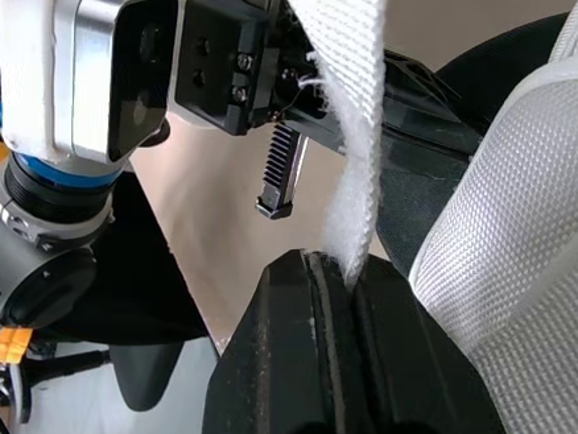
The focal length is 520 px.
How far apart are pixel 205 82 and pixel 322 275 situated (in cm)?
9.8

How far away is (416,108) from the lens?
133 mm

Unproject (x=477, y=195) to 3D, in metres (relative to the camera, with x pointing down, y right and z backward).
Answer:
(-0.004, 0.039, -0.108)

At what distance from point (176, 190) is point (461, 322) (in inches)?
11.02

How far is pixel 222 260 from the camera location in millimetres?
297

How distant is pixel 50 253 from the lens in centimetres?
27.6

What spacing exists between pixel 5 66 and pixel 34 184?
0.479 ft

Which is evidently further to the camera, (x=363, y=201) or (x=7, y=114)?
(x=7, y=114)

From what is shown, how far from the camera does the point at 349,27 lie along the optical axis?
0.068 meters

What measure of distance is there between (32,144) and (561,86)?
0.122 metres

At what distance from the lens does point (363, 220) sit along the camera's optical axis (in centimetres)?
7.9

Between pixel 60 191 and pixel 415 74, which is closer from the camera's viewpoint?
pixel 415 74

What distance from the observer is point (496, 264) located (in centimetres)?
10.0

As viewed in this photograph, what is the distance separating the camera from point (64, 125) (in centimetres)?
12.3

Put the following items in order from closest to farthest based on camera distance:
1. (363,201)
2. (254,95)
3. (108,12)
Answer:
(363,201) → (108,12) → (254,95)

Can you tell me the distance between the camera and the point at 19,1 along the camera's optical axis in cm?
10.9

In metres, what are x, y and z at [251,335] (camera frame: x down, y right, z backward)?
(0.015, -0.005, -0.066)

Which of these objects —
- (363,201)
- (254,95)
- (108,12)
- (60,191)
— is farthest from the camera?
(60,191)

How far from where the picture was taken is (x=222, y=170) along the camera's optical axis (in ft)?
1.004

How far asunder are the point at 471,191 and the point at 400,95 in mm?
36

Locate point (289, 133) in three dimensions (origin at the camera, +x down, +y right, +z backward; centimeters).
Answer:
(-3.0, 0.0, -18.9)
